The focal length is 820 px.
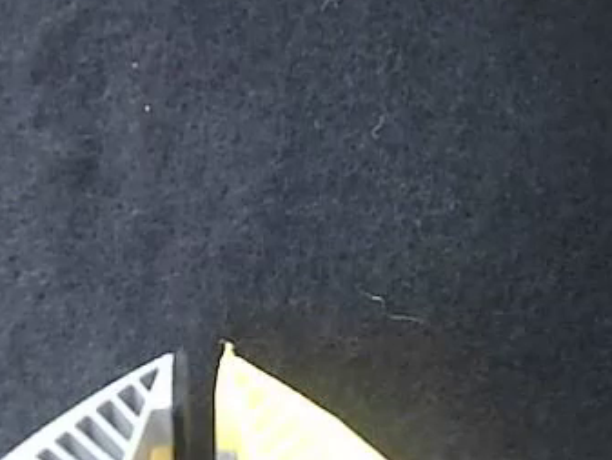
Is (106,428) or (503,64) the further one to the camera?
(503,64)

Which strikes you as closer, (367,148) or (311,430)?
(311,430)

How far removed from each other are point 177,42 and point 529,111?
0.062m

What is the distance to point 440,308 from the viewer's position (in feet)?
0.463

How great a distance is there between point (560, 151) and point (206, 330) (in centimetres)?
6.7

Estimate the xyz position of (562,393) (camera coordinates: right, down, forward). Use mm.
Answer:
(42, 27, 140)

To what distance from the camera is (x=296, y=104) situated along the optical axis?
0.144 m

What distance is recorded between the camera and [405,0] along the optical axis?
14.7cm

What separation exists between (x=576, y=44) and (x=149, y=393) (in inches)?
3.65

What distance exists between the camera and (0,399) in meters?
0.135

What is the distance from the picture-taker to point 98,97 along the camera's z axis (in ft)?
0.466

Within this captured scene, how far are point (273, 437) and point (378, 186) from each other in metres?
0.053

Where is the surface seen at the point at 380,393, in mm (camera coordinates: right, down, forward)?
(12, 27, 139)

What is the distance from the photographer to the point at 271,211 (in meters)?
0.141

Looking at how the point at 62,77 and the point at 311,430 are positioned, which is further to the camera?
the point at 62,77

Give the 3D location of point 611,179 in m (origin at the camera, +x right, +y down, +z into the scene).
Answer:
(0.051, -0.008, 0.145)

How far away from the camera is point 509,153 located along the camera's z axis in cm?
14.5

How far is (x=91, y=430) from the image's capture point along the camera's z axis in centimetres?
11.0

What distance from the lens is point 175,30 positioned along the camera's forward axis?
144mm

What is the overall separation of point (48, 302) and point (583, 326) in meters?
0.090
